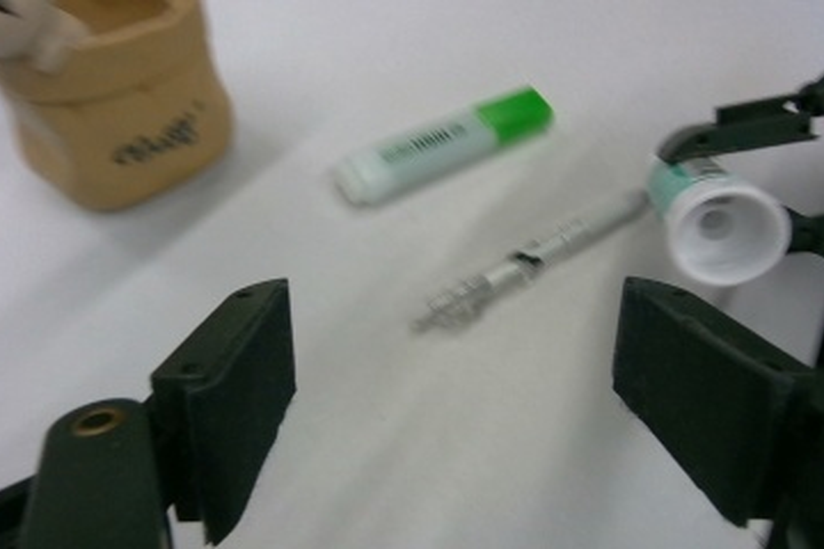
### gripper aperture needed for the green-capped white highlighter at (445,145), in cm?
~2.4 centimeters

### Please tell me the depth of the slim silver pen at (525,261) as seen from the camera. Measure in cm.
~22.0 centimeters

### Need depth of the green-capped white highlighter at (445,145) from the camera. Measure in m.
~0.238 meters

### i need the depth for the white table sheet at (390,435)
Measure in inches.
~7.3 inches

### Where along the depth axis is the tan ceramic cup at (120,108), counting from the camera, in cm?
~17.3 centimeters

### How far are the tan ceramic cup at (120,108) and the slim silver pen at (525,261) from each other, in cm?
~16.7 centimeters

